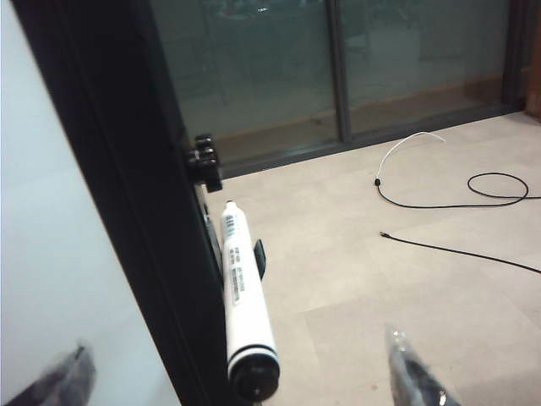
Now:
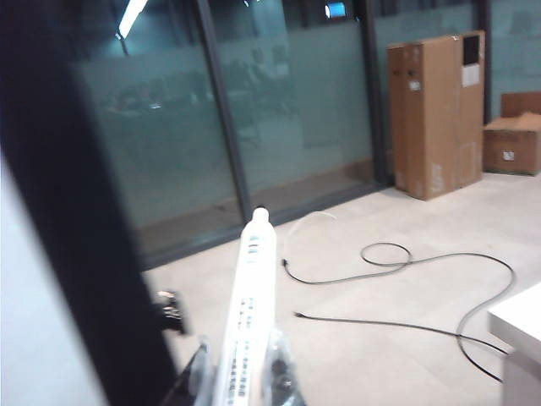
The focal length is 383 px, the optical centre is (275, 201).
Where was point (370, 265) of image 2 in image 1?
[476, 195]
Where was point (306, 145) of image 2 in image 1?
[422, 54]
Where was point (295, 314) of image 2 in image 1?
[379, 233]
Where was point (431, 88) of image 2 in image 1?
out of view
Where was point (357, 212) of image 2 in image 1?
[471, 137]
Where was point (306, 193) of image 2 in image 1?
[413, 111]
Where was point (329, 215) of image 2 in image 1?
[437, 137]
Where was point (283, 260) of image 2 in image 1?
[376, 180]
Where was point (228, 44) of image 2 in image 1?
out of view
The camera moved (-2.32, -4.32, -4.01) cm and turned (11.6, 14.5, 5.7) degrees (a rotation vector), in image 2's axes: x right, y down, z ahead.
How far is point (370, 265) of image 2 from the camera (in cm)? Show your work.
Match in image 1: (476, 195)
Lens distortion: small
Corrected for the turn = (476, 195) rotated by (-11.6, -14.5, -5.7) degrees = (369, 257)
Disparity in y = 257 - 265 = -8 px, too small to triangulate
Depth ≈ 192.5 cm
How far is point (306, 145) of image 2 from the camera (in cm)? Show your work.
Match in image 1: (422, 54)
Lens distortion: small
Corrected for the turn = (422, 54) rotated by (-11.6, -14.5, -5.7) degrees = (304, 136)
Disparity in y = 136 - 145 = -9 px, too small to triangulate
Depth ≈ 250.5 cm
